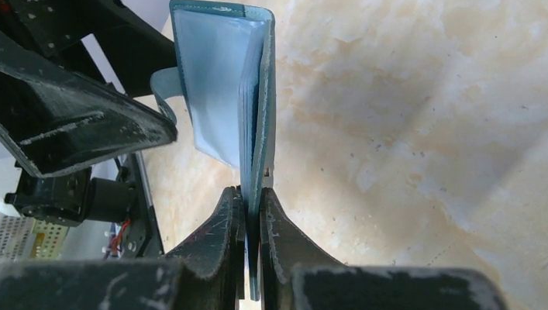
1. How far is point (537, 171) from point (236, 263)? (in cm)
14.2 cm
2. If I'm looking through this camera, how far away is point (236, 263)? (in cm)
7.1 cm
3. Relative to the camera, is point (308, 13) farther off than point (520, 220)? (Y/N)
Y
4. Point (355, 229) or point (267, 197), farther from camera?
Point (355, 229)
